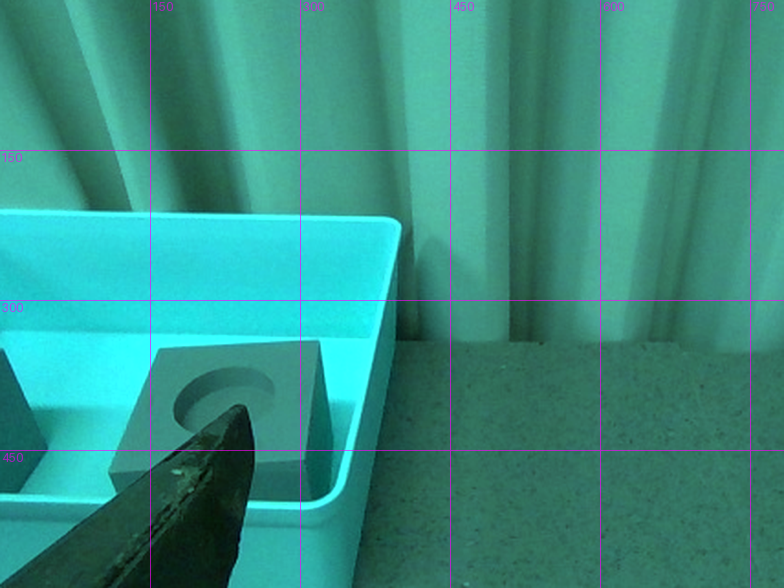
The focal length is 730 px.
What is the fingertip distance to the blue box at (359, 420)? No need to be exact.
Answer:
10 inches
